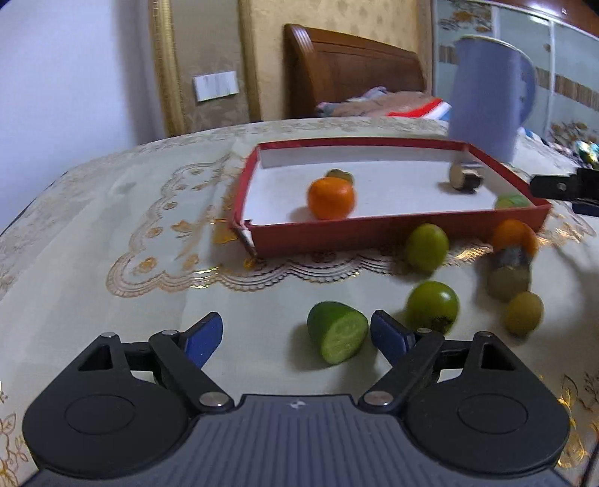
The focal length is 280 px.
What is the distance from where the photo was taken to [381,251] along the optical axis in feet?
0.698

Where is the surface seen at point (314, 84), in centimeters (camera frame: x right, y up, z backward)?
(7.8, 72.0, -107.8)

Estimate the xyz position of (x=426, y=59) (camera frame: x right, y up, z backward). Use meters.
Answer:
(1.410, 2.063, -2.288)

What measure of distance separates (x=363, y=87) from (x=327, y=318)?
5.306 feet

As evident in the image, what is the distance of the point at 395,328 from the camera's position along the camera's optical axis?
10.8cm

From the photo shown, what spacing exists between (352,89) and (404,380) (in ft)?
5.087

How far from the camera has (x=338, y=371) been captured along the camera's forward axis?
0.449 ft

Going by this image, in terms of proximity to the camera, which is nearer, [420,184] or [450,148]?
[420,184]

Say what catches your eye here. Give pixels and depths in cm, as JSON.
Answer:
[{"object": "small round orange", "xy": [331, 197], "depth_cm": 23.1}, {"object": "desk", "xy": [112, 240], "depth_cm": 25.0}]

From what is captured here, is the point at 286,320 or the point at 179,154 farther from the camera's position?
the point at 179,154

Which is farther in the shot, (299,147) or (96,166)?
(96,166)

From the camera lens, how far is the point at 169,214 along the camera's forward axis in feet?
0.926

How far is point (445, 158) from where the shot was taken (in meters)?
0.359

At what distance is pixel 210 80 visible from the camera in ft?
2.622

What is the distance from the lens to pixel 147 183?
363 millimetres

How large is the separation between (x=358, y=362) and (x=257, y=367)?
0.179 feet

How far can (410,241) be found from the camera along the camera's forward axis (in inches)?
7.43

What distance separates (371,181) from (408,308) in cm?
20.0
